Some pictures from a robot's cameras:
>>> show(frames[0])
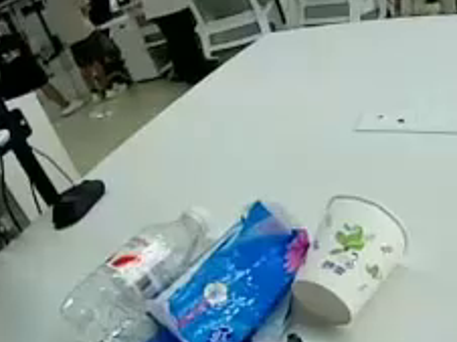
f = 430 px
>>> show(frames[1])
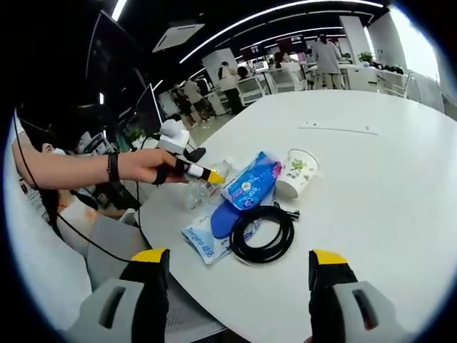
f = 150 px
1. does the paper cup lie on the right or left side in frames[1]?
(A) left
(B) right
(B) right
